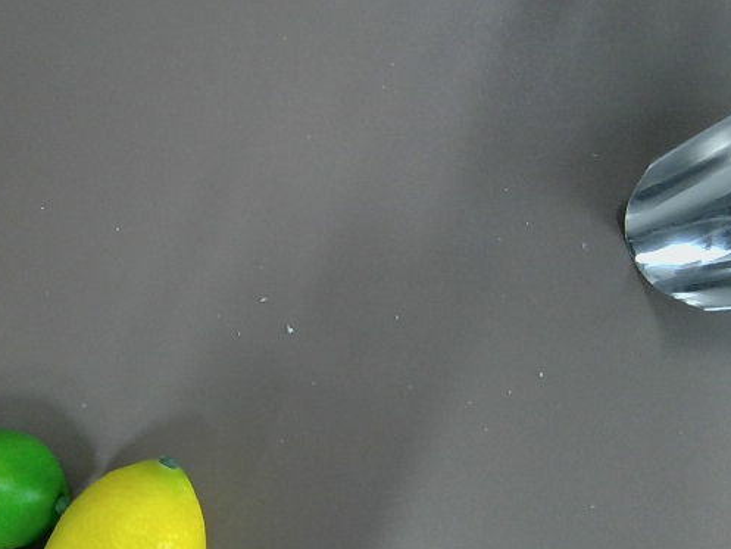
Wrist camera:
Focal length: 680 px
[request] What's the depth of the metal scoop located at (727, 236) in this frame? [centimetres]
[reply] ~30.2 cm
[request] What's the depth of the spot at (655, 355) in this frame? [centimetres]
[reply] ~31.4 cm
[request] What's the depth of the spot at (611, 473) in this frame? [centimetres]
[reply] ~31.2 cm
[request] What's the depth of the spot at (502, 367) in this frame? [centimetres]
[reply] ~31.8 cm
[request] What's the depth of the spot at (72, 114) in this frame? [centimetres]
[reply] ~34.1 cm
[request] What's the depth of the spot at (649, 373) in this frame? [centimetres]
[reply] ~31.4 cm
